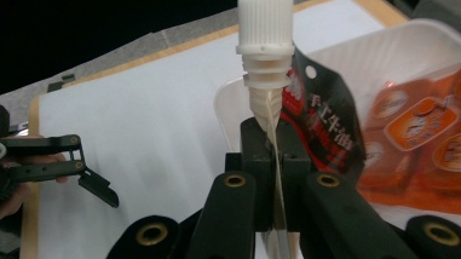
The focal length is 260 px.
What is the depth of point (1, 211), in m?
0.24
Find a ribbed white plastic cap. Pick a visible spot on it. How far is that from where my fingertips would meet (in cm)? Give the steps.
Where the fingertips would meet: pixel (262, 138), depth ≈ 11.2 cm
Ribbed white plastic cap: pixel (265, 11), depth ≈ 8.5 cm
Ahead = object depth − fingertip depth = 8.5 − 11.2 = -2.7 cm
Right of the fingertips ≈ -0.1 cm
Down from the fingertips ≈ -4.3 cm
Straight-line distance = √(ahead² + right² + down²) = √((-2.7)² + (-0.1)² + (-4.3)²) = 5.1 cm
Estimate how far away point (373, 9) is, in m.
0.44
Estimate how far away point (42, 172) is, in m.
0.20
